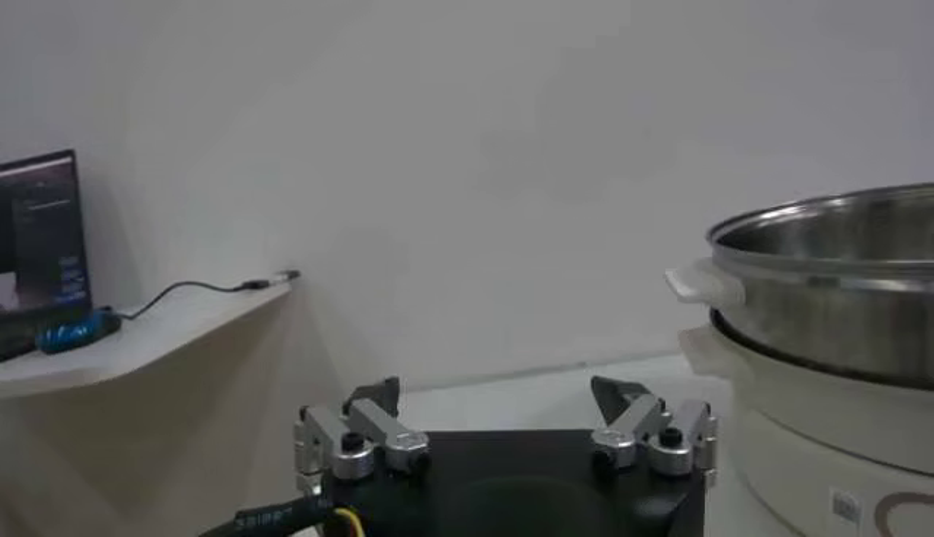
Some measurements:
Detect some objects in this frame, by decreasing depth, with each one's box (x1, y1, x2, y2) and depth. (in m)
1. black usb cable: [114, 270, 301, 321]; 0.693 m
2. white electric cooker: [680, 325, 934, 537]; 0.307 m
3. stainless steel steamer pot: [665, 184, 934, 390]; 0.272 m

